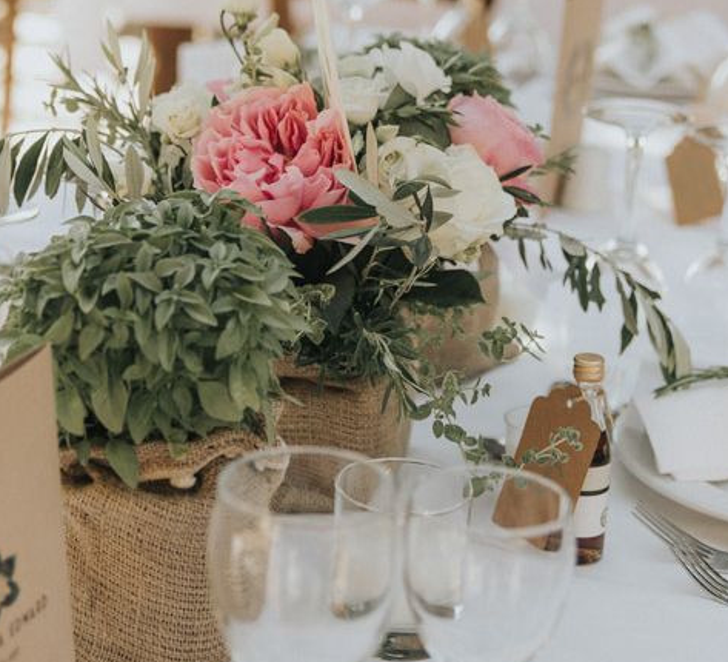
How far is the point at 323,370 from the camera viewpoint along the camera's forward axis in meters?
0.86

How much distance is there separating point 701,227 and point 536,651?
1.22 m

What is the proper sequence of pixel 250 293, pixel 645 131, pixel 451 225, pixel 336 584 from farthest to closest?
pixel 645 131 > pixel 451 225 > pixel 250 293 > pixel 336 584

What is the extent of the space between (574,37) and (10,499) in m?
0.99

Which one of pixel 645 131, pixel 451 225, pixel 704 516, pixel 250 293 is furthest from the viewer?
pixel 645 131

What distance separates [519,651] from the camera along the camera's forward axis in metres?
0.55

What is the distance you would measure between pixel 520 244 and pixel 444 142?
0.13 meters

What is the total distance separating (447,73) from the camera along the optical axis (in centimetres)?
112

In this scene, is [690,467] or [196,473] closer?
[196,473]

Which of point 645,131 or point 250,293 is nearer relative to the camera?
point 250,293

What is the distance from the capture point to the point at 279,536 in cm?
52

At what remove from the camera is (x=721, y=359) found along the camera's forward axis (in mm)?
1237

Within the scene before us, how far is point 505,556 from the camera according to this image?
1.81ft

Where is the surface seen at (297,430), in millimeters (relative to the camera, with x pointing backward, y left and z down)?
(-883, 43, 64)

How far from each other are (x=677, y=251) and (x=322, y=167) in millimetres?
878

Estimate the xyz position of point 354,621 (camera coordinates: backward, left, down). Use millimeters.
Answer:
(-525, 4, 111)

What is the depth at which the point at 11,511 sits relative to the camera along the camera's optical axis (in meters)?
0.58

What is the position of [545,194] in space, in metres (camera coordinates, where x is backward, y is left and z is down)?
(-1.63, -0.22, -0.16)

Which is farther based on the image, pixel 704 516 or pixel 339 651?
pixel 704 516

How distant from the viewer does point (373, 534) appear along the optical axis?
20.6 inches

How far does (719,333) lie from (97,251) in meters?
0.79

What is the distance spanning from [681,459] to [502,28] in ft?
4.62

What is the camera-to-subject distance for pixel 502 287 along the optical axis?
120 cm
